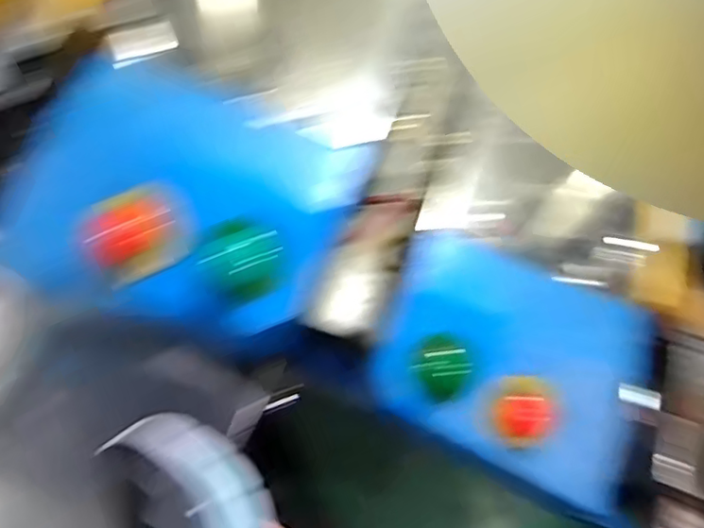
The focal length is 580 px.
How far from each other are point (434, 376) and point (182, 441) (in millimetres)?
199

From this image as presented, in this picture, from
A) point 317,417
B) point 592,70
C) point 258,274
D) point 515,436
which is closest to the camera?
point 258,274

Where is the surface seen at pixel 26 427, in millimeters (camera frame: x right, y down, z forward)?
(-411, 207, 774)

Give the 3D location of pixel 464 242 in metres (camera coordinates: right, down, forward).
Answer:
(0.099, -0.019, 0.505)

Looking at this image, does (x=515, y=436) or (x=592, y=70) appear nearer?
(x=515, y=436)

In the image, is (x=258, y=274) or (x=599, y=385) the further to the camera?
(x=599, y=385)

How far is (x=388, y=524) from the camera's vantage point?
1.44m

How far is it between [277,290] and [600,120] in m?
0.51

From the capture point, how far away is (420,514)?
143.8 cm

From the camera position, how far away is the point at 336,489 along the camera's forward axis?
142.4cm

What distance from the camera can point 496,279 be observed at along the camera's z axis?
19.67 inches

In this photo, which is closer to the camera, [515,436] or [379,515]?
[515,436]

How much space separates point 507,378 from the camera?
1.574ft

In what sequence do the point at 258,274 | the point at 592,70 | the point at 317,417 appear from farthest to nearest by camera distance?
1. the point at 317,417
2. the point at 592,70
3. the point at 258,274

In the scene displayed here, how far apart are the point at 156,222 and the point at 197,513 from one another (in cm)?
20.2

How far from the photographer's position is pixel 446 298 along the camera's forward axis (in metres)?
0.50

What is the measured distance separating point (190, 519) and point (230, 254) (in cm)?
18.4

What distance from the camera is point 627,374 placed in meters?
0.50

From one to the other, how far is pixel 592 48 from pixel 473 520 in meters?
1.17

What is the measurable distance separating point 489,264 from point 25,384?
616 mm

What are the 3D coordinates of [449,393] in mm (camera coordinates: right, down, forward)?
(82, 107, 485)

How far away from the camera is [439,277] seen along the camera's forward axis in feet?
1.65

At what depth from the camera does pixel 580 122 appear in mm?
738
